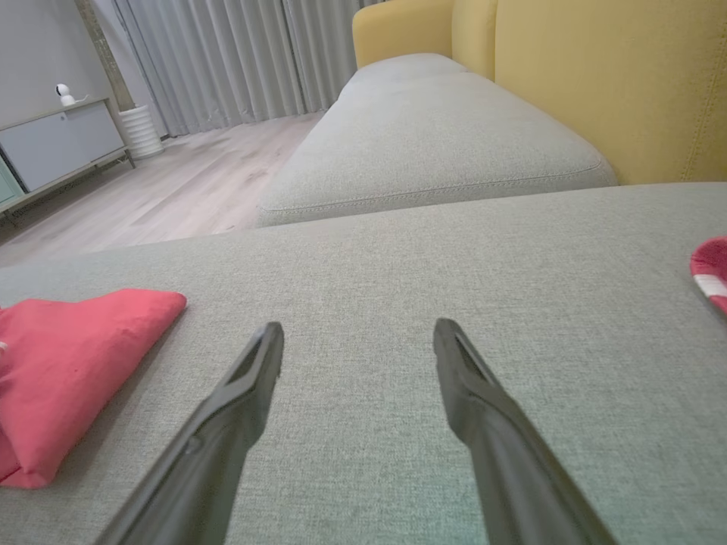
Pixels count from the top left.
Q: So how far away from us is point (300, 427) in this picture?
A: 17.3 cm
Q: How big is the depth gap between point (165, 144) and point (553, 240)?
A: 308.6 cm
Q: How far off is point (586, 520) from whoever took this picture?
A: 5.2 cm
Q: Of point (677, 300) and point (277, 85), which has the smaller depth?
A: point (677, 300)
